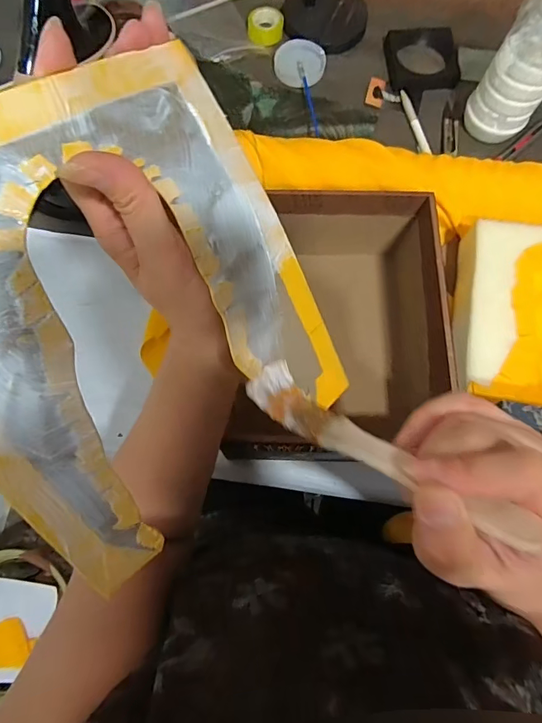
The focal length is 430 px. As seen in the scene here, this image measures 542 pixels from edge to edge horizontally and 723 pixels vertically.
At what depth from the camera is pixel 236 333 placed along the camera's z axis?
0.218 metres

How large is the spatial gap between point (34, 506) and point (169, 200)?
5.84 inches

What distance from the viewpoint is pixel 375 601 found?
11.19 inches

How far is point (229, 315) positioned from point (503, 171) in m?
0.470

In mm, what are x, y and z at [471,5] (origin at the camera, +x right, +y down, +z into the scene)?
(296, -532, 672)

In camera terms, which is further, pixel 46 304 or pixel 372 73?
pixel 372 73

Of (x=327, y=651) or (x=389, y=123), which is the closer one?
(x=327, y=651)

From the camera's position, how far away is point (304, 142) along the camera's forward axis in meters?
0.535

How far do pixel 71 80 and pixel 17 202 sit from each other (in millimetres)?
58

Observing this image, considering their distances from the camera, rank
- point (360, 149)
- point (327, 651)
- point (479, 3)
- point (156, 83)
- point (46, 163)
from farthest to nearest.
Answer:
1. point (479, 3)
2. point (360, 149)
3. point (327, 651)
4. point (156, 83)
5. point (46, 163)

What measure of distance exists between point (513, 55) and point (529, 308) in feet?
0.968

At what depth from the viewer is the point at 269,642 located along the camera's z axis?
0.244 m

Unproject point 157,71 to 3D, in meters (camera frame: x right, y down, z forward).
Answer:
(-0.053, -0.134, 0.198)

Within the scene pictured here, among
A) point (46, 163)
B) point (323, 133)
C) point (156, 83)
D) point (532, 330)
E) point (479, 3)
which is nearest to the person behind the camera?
point (46, 163)

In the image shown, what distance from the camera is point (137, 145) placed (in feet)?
0.622

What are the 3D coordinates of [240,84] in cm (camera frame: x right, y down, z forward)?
(-4.6, -39.0, 61.1)

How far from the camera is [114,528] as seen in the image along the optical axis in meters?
0.205

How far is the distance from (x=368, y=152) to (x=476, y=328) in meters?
0.242

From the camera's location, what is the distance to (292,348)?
245 mm

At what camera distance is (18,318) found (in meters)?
0.168

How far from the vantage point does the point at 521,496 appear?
0.554 ft

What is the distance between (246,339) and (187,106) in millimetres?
114

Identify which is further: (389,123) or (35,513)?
(389,123)
